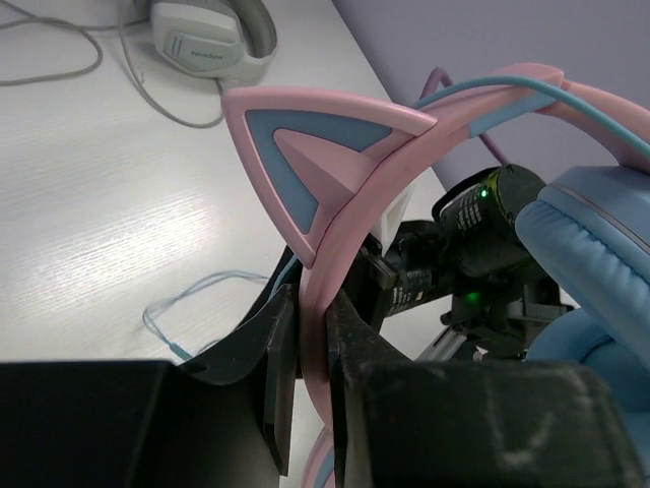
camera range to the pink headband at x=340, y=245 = 118 mm
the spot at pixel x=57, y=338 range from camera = 359 mm
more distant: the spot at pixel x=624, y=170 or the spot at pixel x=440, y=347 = the spot at pixel x=440, y=347
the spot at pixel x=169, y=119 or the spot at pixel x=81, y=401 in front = the spot at pixel x=81, y=401
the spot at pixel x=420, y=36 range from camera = 707 mm
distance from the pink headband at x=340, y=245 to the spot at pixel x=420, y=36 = 720 mm
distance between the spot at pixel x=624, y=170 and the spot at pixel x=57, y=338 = 426 mm
